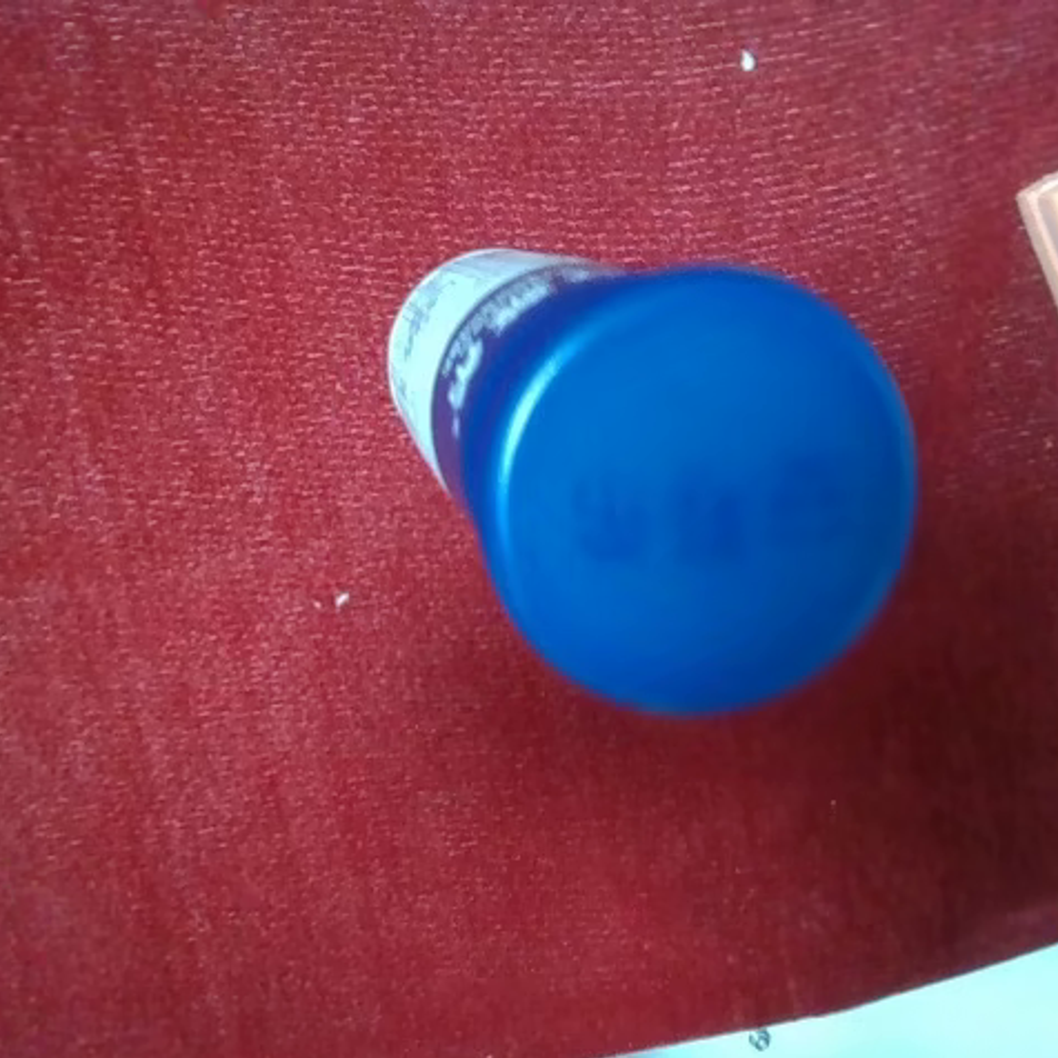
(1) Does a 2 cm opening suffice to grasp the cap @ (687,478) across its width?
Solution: no
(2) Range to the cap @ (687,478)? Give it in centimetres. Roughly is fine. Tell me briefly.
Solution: Seen from the camera, the cap @ (687,478) lies at a depth of 15 cm.
